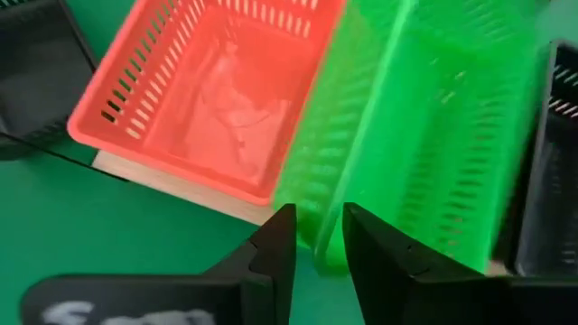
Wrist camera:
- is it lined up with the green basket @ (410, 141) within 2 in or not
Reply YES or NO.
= NO
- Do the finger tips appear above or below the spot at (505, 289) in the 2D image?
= above
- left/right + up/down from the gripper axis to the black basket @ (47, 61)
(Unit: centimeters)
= 21.6 to the left, 5.1 up
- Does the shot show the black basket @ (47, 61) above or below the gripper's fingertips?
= above
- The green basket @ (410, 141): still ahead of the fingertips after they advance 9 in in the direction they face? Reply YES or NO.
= NO
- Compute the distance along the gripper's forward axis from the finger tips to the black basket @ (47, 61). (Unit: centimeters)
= 16.5
